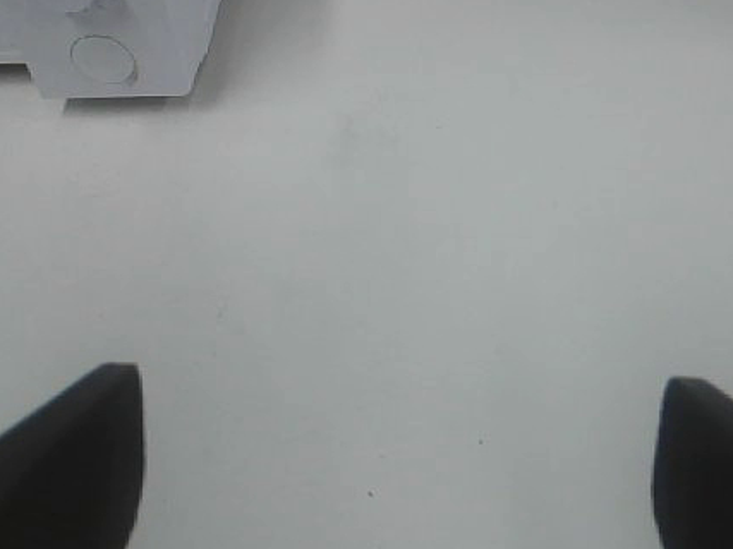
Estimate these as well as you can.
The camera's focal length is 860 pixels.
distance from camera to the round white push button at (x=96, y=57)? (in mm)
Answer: 504 mm.
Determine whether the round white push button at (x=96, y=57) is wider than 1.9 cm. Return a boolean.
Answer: True
